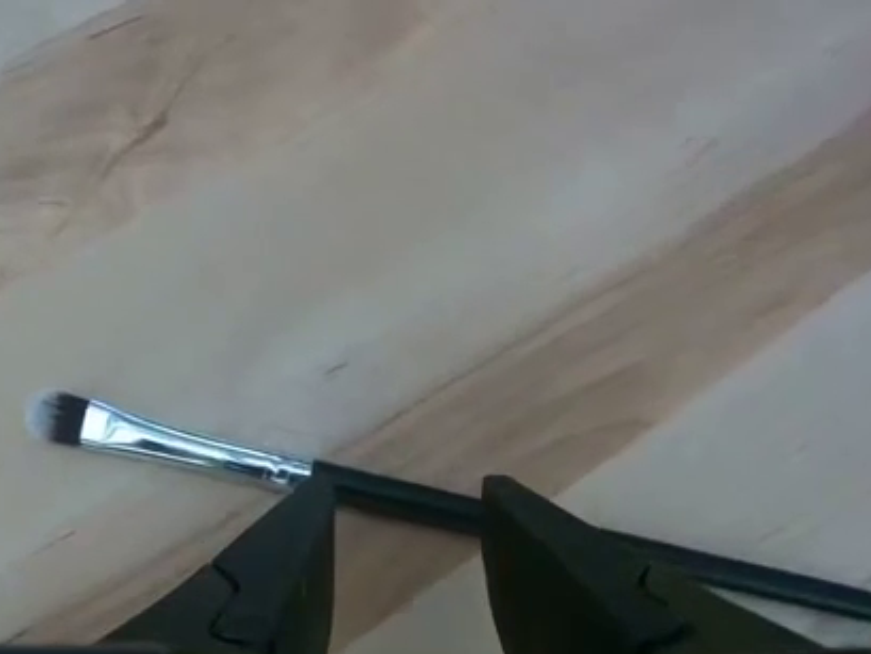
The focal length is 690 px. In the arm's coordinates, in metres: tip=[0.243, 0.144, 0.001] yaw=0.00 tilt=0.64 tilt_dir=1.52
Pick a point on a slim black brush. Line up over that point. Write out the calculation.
Slim black brush: at (397, 495)
Spot straight below the gripper: (405, 519)
Offset right in the picture ≈ -0.002 m
Offset up in the picture ≈ 0.005 m
Picture right, in the arm's axes = (cos(yaw), sin(yaw)) = (cos(0.00), sin(0.00)) = (1.000, 0.000)
Picture up, in the arm's axes = (-sin(yaw), cos(yaw)) = (0.000, 1.000)
Move = offset right · picture right + offset up · picture up = -0.002 · (1.000, 0.000) + 0.005 · (0.000, 1.000) = (-0.002, 0.005) m
Target = tip + move = (0.243, 0.144) + (-0.002, 0.005) = (0.241, 0.149) m
Length of the move = √((-0.002)² + 0.005²) = 0.005 m
Lined up already (within 0.02 m)? 0.005 < 0.02, so yes
